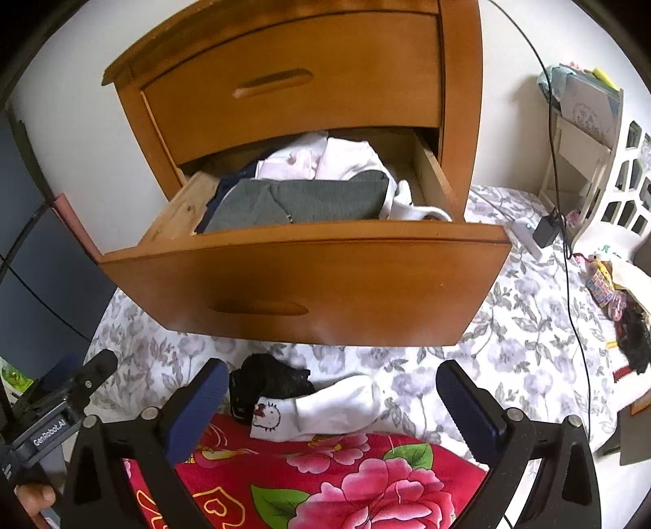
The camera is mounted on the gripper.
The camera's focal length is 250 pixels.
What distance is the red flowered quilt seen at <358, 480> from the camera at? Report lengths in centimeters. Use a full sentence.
The distance between the lens and the red flowered quilt seen at <358, 480> is 15.1 cm.
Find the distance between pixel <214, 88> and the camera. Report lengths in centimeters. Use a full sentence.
Pixel <214, 88> sits 20.8 cm from the camera.
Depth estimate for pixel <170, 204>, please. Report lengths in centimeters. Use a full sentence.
Relative to the camera, pixel <170, 204> sits at a depth of 29.0 cm.
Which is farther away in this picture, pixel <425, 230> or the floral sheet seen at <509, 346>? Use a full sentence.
Of pixel <425, 230> and the floral sheet seen at <509, 346>, the camera is farther from the floral sheet seen at <509, 346>.
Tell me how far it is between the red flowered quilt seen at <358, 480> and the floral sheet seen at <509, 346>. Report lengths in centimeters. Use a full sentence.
The red flowered quilt seen at <358, 480> and the floral sheet seen at <509, 346> sit about 32.7 cm from each other.
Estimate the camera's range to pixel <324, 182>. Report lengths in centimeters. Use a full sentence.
Pixel <324, 182> sits 23.6 cm from the camera.
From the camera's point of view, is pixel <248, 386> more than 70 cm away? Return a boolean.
false
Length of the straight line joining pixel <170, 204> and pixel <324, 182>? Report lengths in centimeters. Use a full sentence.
A straight line from pixel <170, 204> to pixel <324, 182> would be 23.0 cm long.
